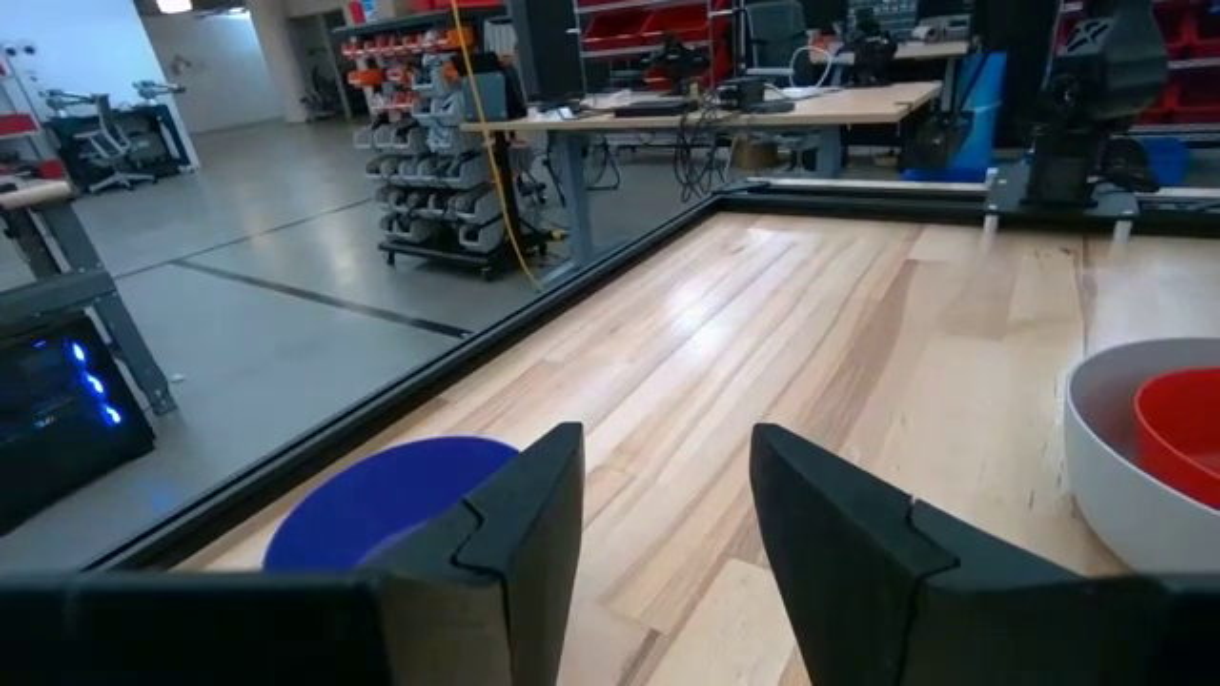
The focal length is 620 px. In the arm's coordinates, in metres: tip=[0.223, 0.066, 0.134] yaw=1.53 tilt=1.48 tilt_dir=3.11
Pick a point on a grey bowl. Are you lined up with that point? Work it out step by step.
Grey bowl: at (1158, 526)
Spot straight below the gripper: below the picture
Offset right in the picture ≈ 0.184 m
Offset up in the picture ≈ 0.090 m
Picture right, in the arm's axes = (cos(yaw), sin(yaw)) = (cos(1.53), sin(1.53)) = (0.041, 0.999)
Picture up, in the arm's axes = (-sin(yaw), cos(yaw)) = (-0.999, 0.041)
Move = offset right × picture right + offset up × picture up = 0.184 × (0.041, 0.999) + 0.090 × (-0.999, 0.041) = (-0.082, 0.188) m
Goal = tip + move = (0.223, 0.066) + (-0.082, 0.188) = (0.141, 0.254) m
Length of the move = √((-0.082)² + 0.188²) = 0.205 m
Lined up (within 0.02 m)? 0.205 ≥ 0.02, so no
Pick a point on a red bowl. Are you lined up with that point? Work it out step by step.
Red bowl: at (1179, 397)
Spot straight below the gripper: below the picture
Offset right in the picture ≈ 0.255 m
Offset up in the picture ≈ 0.170 m
Picture right, in the arm's axes = (cos(yaw), sin(yaw)) = (cos(1.53), sin(1.53)) = (0.041, 0.999)
Picture up, in the arm's axes = (-sin(yaw), cos(yaw)) = (-0.999, 0.041)
Move = offset right × picture right + offset up × picture up = 0.255 × (0.041, 0.999) + 0.170 × (-0.999, 0.041) = (-0.159, 0.262) m
Goal = tip + move = (0.223, 0.066) + (-0.159, 0.262) = (0.064, 0.328) m
Length of the move = √((-0.159)² + 0.262²) = 0.306 m
Lined up (within 0.02 m)? 0.306 ≥ 0.02, so no
